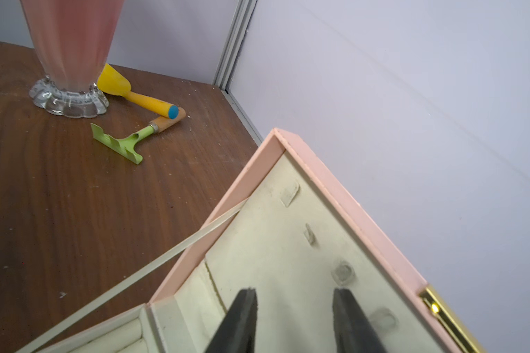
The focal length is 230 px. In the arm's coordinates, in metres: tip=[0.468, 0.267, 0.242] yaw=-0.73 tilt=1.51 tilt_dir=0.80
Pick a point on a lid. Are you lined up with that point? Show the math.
Lid: pixel (304, 240)
Spot straight below the gripper: below the picture
Error right in the picture ~ 0.020 m
Error up in the picture ~ 0.042 m
Picture right, in the arm's axes = (cos(yaw), sin(yaw)) = (cos(-0.73), sin(-0.73)) = (0.745, -0.667)
Picture up, in the arm's axes = (-sin(yaw), cos(yaw)) = (0.667, 0.745)
Move = error right * picture right + error up * picture up = 0.020 * (0.745, -0.667) + 0.042 * (0.667, 0.745) = (0.043, 0.018) m
New position = tip + move = (0.468, 0.267) + (0.043, 0.018) = (0.511, 0.285) m
Length of the move = sqrt(0.043**2 + 0.018**2) = 0.047 m
Lined up (within 0.02 m)? 0.047 >= 0.02, so no
